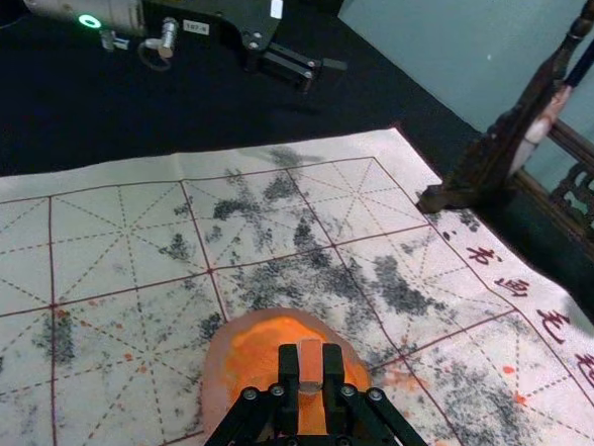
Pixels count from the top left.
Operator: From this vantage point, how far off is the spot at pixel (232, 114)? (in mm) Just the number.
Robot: 422
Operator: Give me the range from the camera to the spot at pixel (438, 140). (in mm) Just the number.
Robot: 450
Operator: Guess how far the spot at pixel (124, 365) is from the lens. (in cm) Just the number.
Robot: 22.1
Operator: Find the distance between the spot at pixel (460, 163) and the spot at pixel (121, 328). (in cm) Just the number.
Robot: 28.4
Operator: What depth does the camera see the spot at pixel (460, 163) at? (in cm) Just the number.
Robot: 33.3
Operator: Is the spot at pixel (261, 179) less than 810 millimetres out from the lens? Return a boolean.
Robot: True
